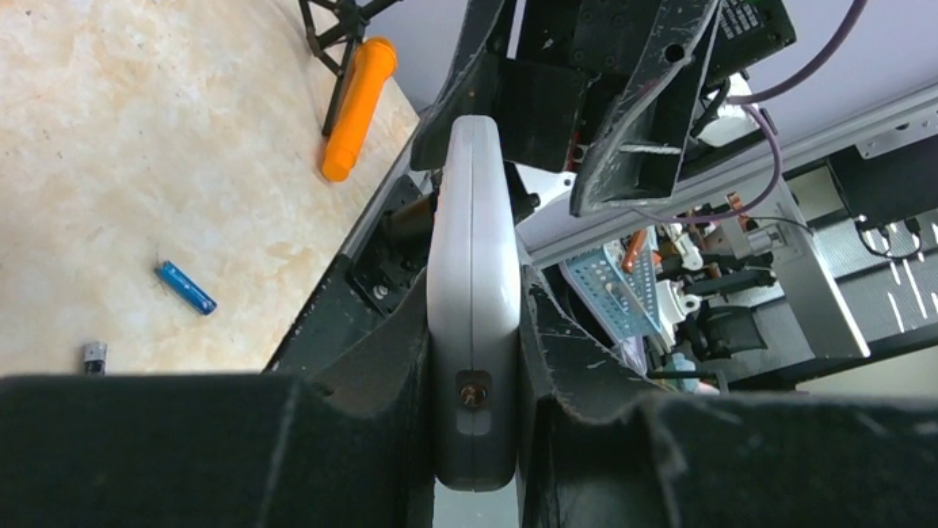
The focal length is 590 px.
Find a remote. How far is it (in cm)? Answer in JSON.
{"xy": [476, 228], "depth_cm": 11.1}
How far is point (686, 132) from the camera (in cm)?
25.2
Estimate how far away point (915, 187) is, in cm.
86.2
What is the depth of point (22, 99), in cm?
32.7
